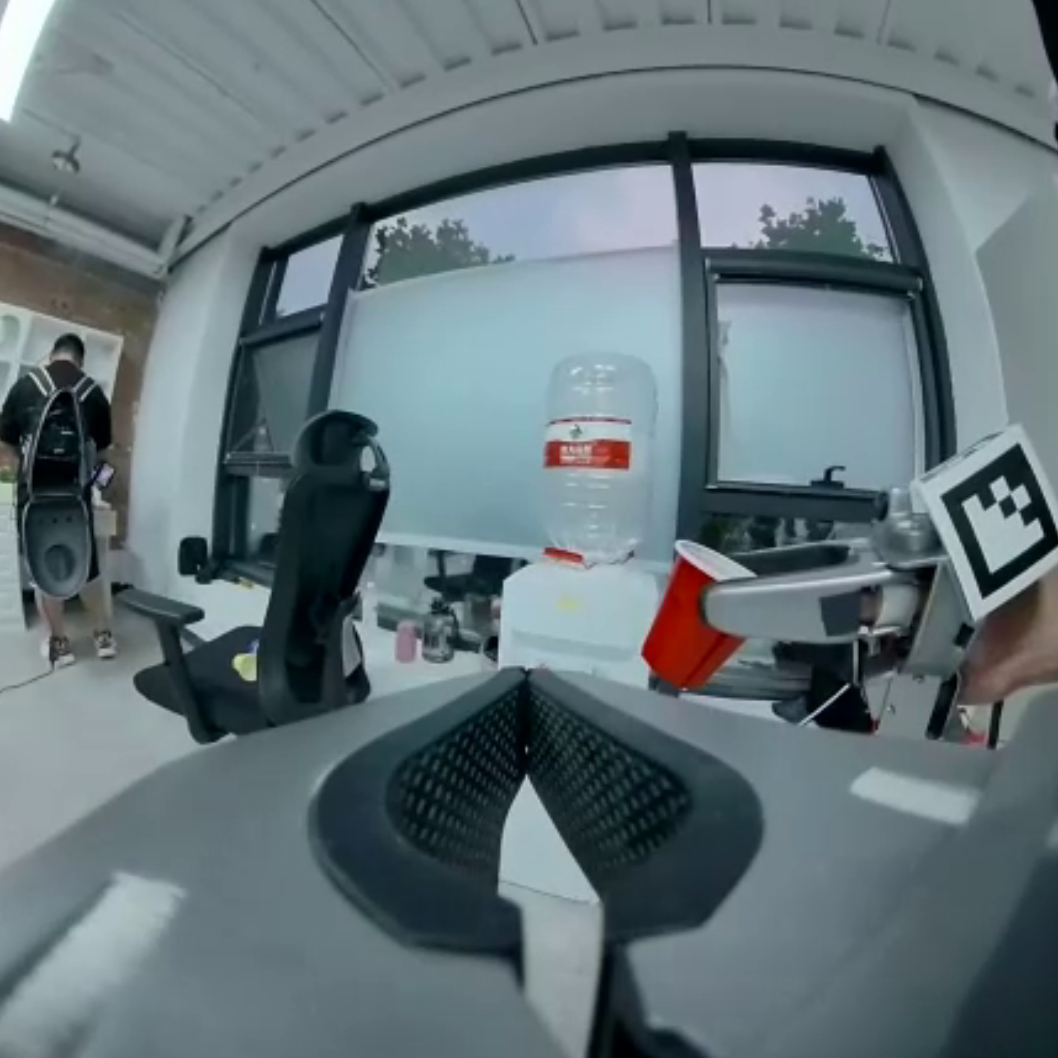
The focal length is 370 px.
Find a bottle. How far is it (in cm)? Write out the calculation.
Position in the image: (600, 395)
Endpoints: (546, 455), (649, 462)
Span in the image = √((649 - 546)² + (462 - 455)²) = 103 px
Real span ≈ 20.6 cm
Distance from the camera = focal length × real span / span in the image = 370 × 20.6 / 103 = 74.0 cm
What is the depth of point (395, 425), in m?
1.554
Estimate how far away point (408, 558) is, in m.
1.595
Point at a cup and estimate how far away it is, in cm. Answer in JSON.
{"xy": [681, 649], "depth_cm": 21.2}
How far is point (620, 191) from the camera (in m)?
1.250
